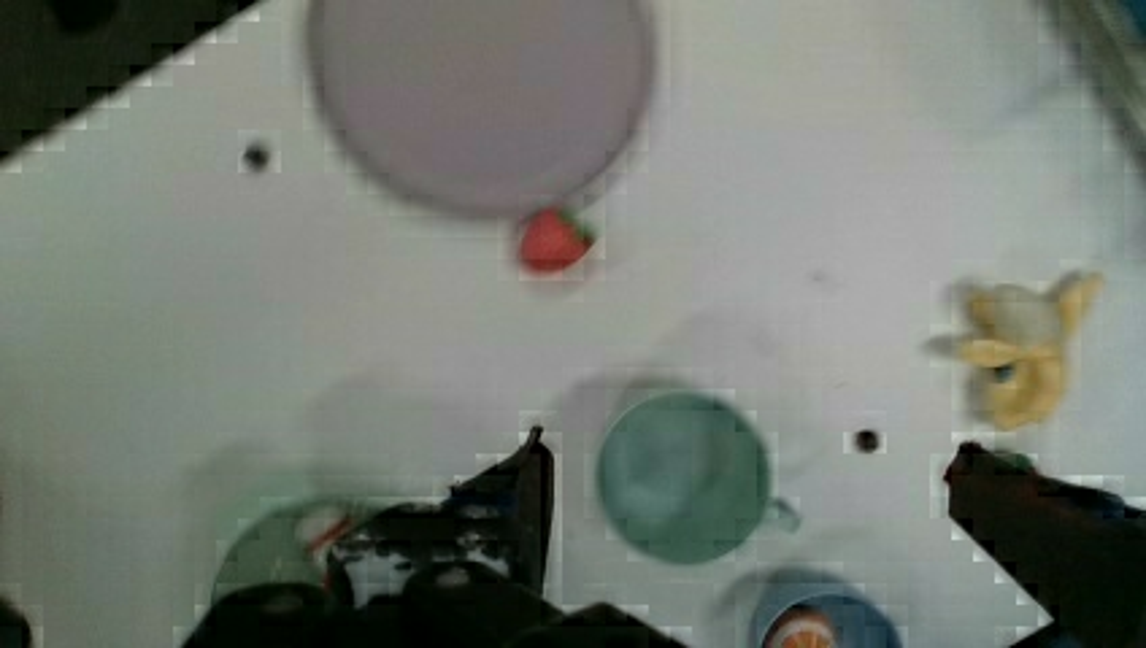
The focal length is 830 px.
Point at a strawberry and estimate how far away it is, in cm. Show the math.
Position in the image: (558, 238)
Opposite edges: (533, 269), (572, 220)
Span in the image = sqrt((572 - 533)^2 + (269 - 220)^2) = 63 px
Actual span: about 4.5 cm
Distance = focal length * actual span / span in the image = 830 * 4.5 / 63 = 59.3 cm
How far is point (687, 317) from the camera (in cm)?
60.9
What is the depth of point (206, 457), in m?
0.607
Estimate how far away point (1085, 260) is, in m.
0.604
